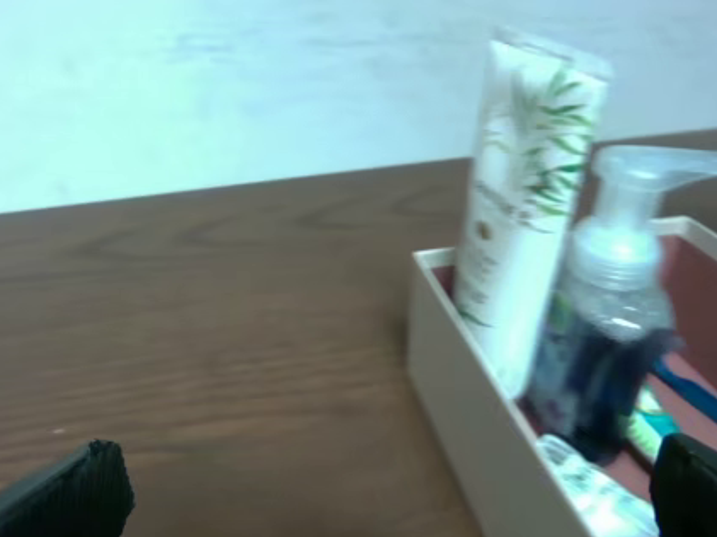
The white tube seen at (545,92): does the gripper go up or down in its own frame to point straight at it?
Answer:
Up
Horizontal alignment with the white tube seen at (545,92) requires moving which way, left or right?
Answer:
Right
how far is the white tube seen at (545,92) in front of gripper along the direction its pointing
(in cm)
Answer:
15.6 cm
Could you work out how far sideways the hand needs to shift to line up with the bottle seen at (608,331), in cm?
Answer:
10.7 cm to the right
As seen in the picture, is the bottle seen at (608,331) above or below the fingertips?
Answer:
Above
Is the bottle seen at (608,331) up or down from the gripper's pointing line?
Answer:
Down
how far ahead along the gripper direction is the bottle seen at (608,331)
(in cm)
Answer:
14.5 cm
